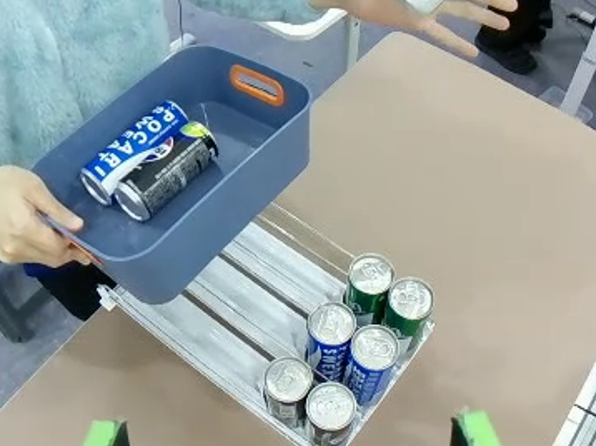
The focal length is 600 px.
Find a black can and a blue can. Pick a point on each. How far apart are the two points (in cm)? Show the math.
Black can: pixel (165, 173), depth: about 63.6 cm
Blue can: pixel (102, 173), depth: about 64.2 cm
Gap in the image plane: about 7.4 cm
Depth gap = 64.2 - 63.6 = 0.6 cm
Straight-line distance = sqrt(gap in the image plane^2 + depth gap^2) = sqrt(7.4^2 + 0.6^2) = 7.4 cm
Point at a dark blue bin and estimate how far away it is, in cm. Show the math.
Location: (253, 110)
Opposite edges: (87, 249), (267, 69)
Span in pixels = sqrt((267 - 87)^2 + (249 - 69)^2) = 255 px
True span: about 29.0 cm
Distance from the camera = focal length * true span / span in pixels = 600 * 29.0 / 255 = 68.2 cm
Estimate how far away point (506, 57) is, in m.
2.391
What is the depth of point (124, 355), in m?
0.764
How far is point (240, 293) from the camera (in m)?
0.807
